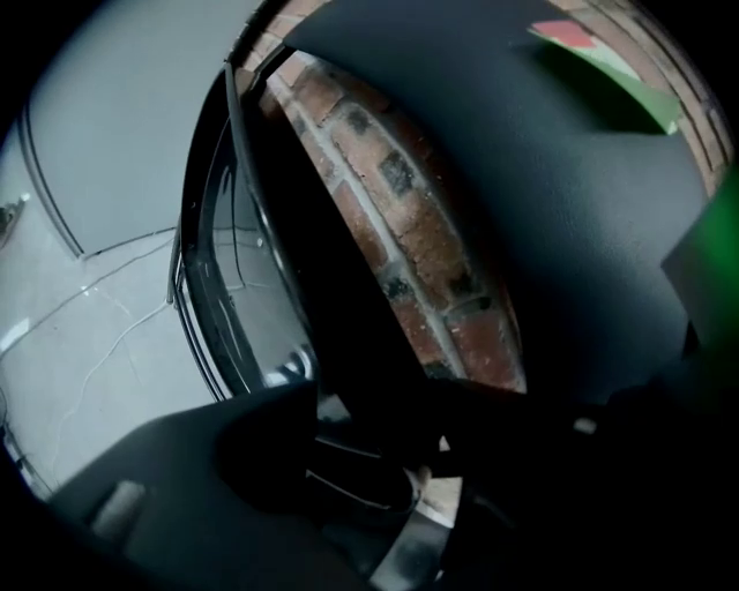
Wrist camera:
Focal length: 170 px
How far is the spot at pixel x=498, y=289 from me, looking through this camera in mm? Digits only.
125
Calculate the distance from the spot at pixel x=464, y=356 to the spot at pixel x=445, y=208. In mm, please. Digits only.
140
Straight-line distance, the spot at pixel x=405, y=314 to the spot at pixel x=449, y=140 in mm? Digits only.
163
For the log: distance between the spot at pixel x=434, y=199 and the spot at pixel x=534, y=262 in mm? Digits only.
92
Do you think the spot at pixel x=405, y=314 or the spot at pixel x=449, y=140 is closer to the camera?
spot at pixel x=449, y=140
